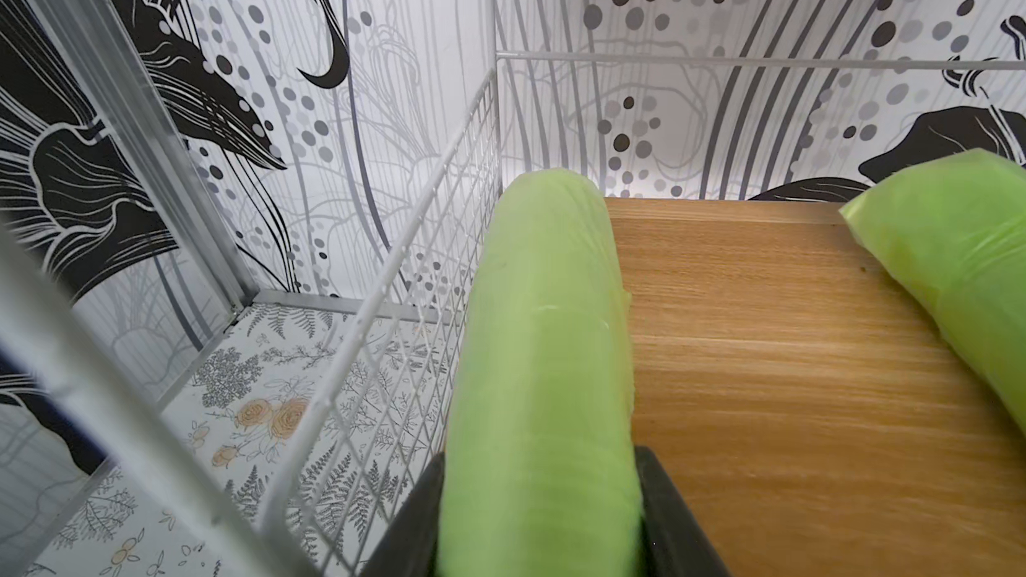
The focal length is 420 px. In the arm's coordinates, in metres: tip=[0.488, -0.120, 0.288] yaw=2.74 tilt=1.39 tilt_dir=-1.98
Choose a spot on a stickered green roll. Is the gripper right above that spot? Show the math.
Stickered green roll: at (1005, 263)
Going straight down, the gripper lands at: (532, 528)
Gap right in the picture ~ 0.152 m
Gap up in the picture ~ 0.056 m
Picture right, in the arm's axes = (cos(yaw), sin(yaw)) = (cos(2.74), sin(2.74)) = (-0.920, 0.391)
Picture up, in the arm's axes = (-sin(yaw), cos(yaw)) = (-0.391, -0.920)
Move = gap right * picture right + gap up * picture up = 0.152 * (-0.920, 0.391) + 0.056 * (-0.391, -0.920) = (-0.162, 0.008) m
Target = tip + move = (0.488, -0.120) + (-0.162, 0.008) = (0.326, -0.112) m
Distance to move = sqrt((-0.162)**2 + 0.008**2) = 0.162 m
Lined up (within 0.02 m)? 0.162 >= 0.02, so no
